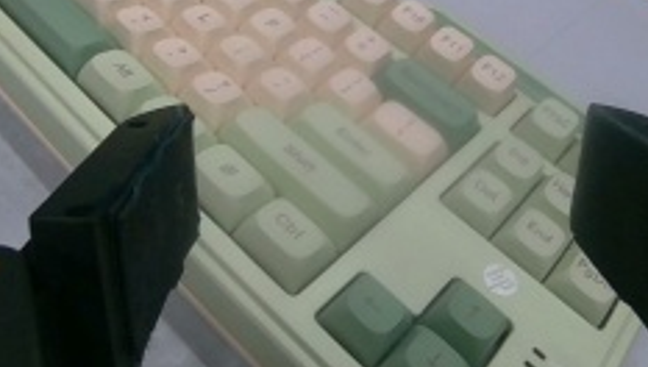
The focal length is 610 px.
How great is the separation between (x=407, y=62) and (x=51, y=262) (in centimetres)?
16.1

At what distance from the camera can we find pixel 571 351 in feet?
0.538

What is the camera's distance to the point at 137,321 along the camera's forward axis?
0.076m

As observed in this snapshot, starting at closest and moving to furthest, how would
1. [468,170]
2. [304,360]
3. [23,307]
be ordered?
[23,307] < [304,360] < [468,170]

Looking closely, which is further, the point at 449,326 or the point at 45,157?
the point at 45,157

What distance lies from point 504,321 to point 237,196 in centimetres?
7.7

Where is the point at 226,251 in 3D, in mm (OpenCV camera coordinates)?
(-25, 17, 159)

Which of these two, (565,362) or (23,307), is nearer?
(23,307)

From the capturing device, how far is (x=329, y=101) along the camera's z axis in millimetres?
198

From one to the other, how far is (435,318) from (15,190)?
0.406 ft

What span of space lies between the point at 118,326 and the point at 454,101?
154 mm

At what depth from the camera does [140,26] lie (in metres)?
0.191

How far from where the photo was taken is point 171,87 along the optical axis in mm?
185

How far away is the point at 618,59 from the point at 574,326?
21.5cm

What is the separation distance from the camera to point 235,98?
182mm

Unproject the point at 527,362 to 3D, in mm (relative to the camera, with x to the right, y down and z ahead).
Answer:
(52, 46, 159)

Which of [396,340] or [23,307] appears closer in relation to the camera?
[23,307]

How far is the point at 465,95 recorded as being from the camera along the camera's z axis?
216 mm

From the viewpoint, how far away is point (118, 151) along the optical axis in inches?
3.25

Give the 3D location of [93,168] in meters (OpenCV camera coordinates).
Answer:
(-0.029, -0.002, 0.078)

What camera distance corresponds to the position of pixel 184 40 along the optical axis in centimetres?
20.2

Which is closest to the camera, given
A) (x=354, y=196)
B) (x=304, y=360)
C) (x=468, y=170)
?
(x=304, y=360)

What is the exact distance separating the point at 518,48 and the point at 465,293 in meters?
0.187
